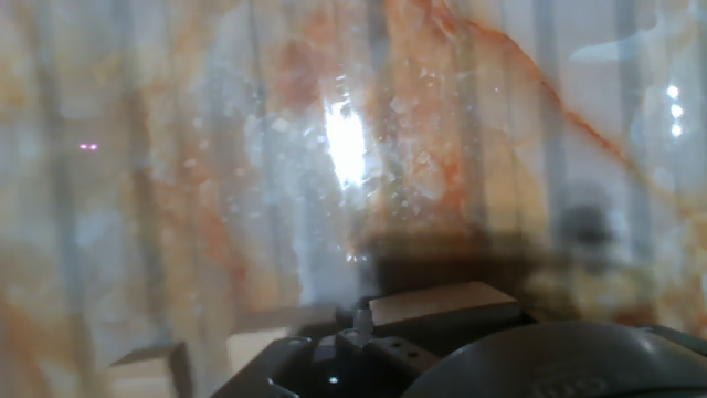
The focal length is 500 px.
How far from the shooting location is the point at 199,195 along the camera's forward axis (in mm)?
277

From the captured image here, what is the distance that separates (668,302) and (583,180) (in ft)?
0.279

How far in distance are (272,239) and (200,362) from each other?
0.080 metres

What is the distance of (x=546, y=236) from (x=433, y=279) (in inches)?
2.65

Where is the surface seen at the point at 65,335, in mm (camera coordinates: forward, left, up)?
(279, 164, -75)

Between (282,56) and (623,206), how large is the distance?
20.6cm

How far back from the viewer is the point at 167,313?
0.917 ft

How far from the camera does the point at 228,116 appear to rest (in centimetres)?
27.5

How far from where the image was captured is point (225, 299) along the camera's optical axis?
28.0 centimetres

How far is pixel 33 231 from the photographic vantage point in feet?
0.907

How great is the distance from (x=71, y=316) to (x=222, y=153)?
0.124 m

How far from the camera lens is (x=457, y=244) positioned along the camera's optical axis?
11.02 inches

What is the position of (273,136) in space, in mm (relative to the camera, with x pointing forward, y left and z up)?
(276, 48, 36)

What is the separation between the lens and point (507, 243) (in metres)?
0.280

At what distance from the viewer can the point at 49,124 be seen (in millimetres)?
274

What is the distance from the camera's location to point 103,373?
28.1 cm

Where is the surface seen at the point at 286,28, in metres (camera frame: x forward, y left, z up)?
(0.273, 0.040, 0.094)

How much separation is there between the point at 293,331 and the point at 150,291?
0.092 m
